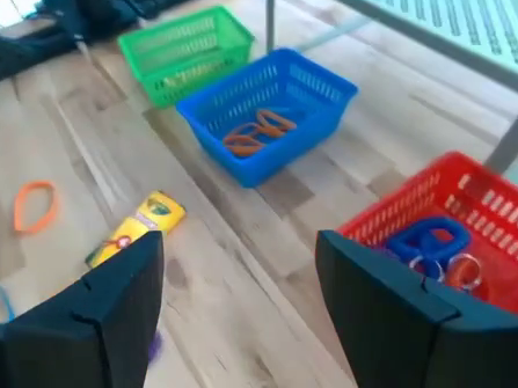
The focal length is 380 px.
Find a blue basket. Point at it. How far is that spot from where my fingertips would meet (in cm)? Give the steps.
Where the fingertips would meet: at (247, 242), depth ~ 10.9 cm
Blue basket: at (285, 85), depth ~ 44.9 cm
Forward = object depth - fingertip depth = 44.9 - 10.9 = 34.0 cm
Right of the fingertips ~ 7.9 cm
Down from the fingertips ~ -13.1 cm
Straight-line distance = sqrt(forward**2 + right**2 + down**2) = sqrt(34.0**2 + 7.9**2 + (-13.1)**2) = 37.3 cm
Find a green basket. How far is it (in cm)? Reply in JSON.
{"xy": [184, 52], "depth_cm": 53.8}
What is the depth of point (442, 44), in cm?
28.5
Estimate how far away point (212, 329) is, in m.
0.298
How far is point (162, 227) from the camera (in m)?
0.353
